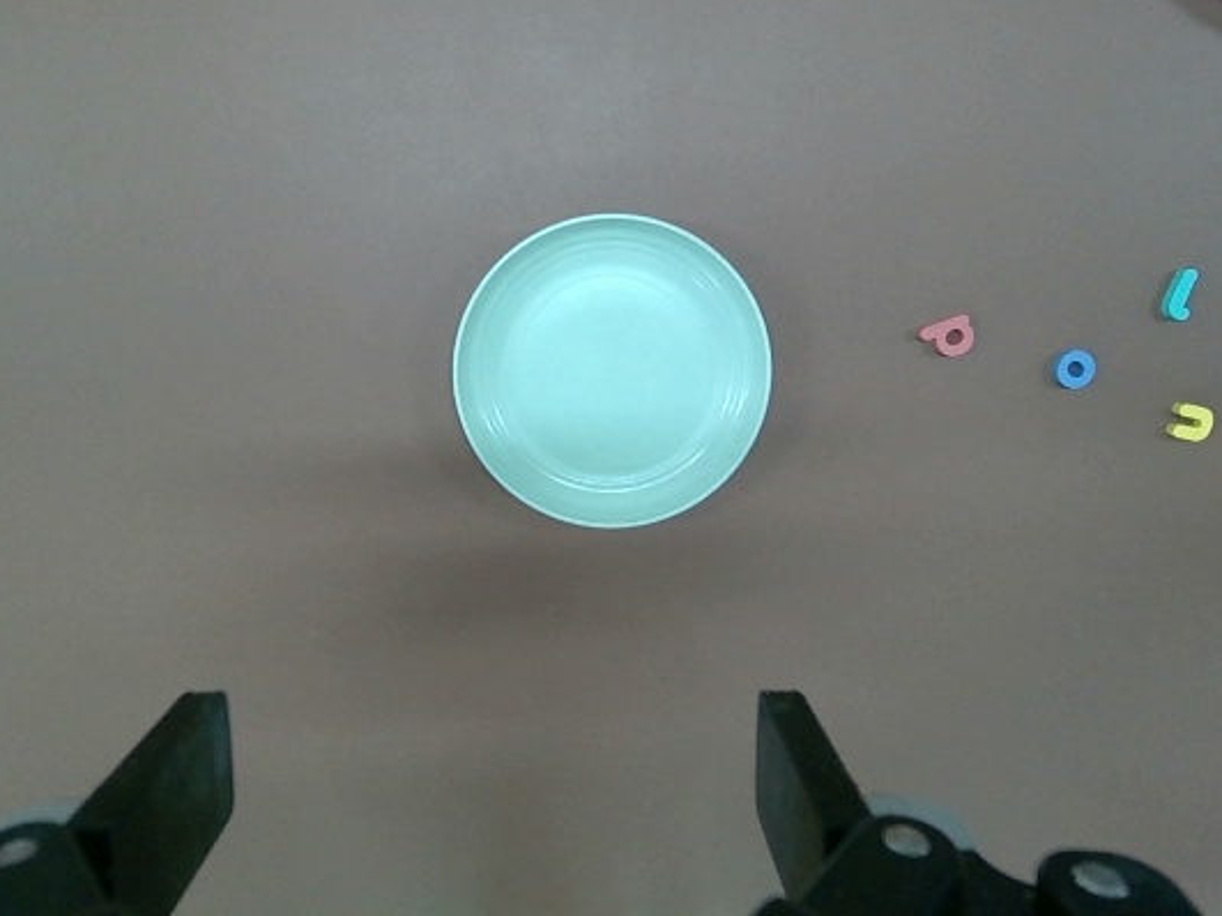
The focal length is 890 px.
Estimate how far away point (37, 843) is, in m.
0.104
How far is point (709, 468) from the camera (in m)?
0.567
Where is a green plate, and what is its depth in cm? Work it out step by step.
Position in the image: (615, 346)
Edges: (454, 370), (769, 370)
Span in pixels = 769 − 454 = 315 px
Actual span ≈ 19.6 cm
Distance from the camera = focal length × actual span ÷ span in pixels = 890 × 19.6 ÷ 315 = 55.4 cm
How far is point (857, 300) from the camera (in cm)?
57.2
